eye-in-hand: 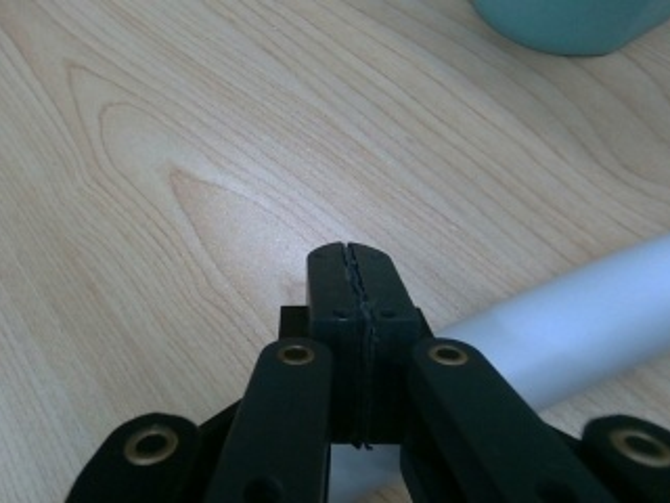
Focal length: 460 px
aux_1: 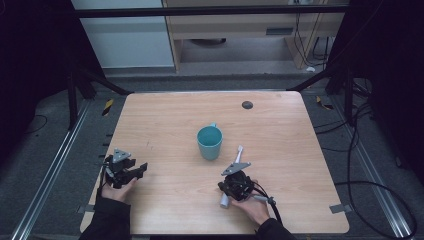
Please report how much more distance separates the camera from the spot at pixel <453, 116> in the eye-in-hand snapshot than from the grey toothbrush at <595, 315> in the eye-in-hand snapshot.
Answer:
4.1 centimeters.
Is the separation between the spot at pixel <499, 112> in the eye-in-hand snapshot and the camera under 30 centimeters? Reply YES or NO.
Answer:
YES.
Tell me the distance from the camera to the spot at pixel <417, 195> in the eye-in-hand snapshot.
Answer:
13.7 centimeters.
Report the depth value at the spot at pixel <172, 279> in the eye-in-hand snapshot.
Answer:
13.0 centimeters.
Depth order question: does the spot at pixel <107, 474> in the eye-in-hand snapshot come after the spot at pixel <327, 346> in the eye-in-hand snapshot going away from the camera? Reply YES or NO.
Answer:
NO.
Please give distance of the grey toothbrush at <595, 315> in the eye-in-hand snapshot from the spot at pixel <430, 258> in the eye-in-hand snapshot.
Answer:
4.2 centimeters.
